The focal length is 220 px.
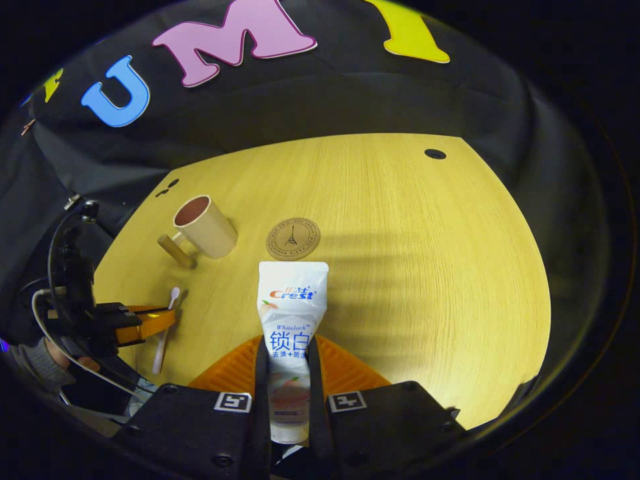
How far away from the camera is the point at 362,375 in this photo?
87mm

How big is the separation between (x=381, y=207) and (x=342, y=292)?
17.4 centimetres

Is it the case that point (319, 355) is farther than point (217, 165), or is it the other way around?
point (217, 165)

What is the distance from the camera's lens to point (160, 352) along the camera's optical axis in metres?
0.231

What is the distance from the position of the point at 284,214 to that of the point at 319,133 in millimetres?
342

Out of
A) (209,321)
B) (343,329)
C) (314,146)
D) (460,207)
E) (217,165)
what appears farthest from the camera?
(217,165)

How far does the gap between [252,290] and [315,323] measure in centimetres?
19.4

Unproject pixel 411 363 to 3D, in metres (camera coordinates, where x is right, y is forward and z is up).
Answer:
(0.109, 0.188, -0.151)

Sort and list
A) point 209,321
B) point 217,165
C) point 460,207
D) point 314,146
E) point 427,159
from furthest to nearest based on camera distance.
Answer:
point 217,165 > point 314,146 > point 427,159 > point 460,207 > point 209,321

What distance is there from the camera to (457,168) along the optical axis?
381 mm

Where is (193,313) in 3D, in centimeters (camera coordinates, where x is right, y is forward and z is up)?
(-19.5, 27.9, -13.3)

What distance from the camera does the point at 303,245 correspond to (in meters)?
0.328

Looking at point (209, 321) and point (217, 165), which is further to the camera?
point (217, 165)

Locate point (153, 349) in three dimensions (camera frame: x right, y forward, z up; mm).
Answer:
(-272, 238, -212)

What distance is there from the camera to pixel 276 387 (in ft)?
0.301

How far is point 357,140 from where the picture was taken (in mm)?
521

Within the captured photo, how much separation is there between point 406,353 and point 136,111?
91.1 cm

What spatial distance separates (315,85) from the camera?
39.6 centimetres

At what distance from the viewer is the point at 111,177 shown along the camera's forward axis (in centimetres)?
56.0

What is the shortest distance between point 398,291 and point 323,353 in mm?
168

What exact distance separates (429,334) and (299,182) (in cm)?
39.0

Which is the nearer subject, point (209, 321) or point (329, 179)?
point (209, 321)

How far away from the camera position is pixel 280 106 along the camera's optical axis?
0.459 metres
